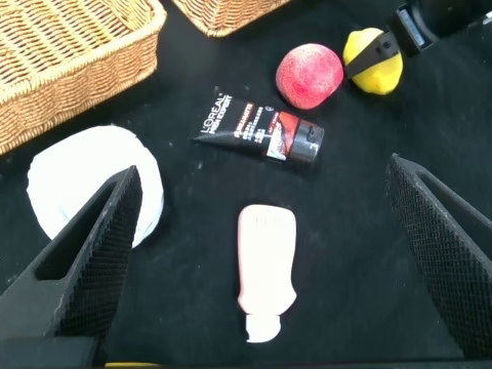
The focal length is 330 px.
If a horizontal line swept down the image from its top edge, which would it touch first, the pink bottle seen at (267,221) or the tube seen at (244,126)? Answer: the tube
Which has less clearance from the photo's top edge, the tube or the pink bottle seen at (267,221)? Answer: the tube
